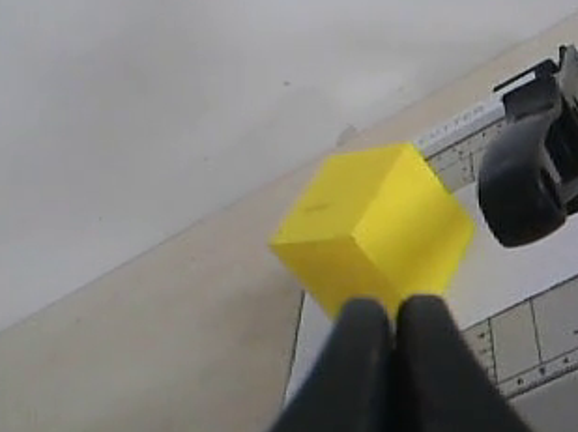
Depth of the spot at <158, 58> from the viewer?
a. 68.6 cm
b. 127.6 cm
a.
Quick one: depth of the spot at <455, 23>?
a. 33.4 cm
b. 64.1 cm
b.
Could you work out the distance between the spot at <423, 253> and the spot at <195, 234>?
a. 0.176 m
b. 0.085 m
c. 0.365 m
c.
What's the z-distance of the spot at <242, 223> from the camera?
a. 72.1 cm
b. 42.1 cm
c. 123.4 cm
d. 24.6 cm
a.
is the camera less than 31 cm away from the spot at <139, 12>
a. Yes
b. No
b.
